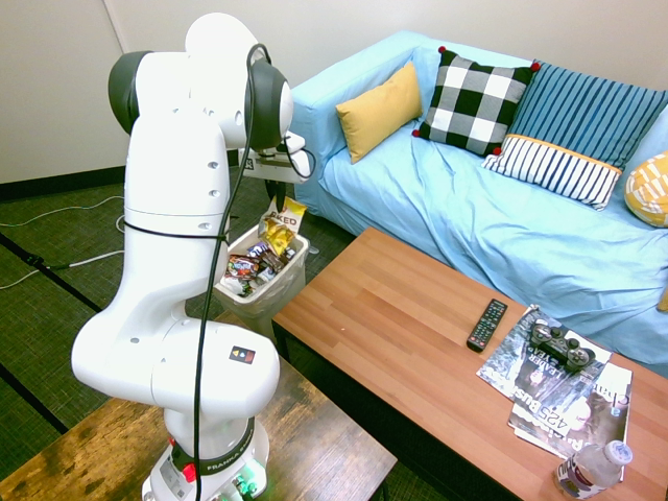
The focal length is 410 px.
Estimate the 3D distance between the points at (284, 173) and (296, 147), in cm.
7.7
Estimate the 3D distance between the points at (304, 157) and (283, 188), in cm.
11.6
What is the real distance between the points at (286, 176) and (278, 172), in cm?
2.6
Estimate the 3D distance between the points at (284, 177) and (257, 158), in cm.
9.0
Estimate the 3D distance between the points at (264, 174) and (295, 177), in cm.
9.7
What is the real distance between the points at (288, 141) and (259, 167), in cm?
12.0
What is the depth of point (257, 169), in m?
1.06
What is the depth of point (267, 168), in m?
1.04
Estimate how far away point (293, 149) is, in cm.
97.2
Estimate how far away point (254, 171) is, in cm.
106.7
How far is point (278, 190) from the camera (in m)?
1.07
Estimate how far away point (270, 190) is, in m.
1.08
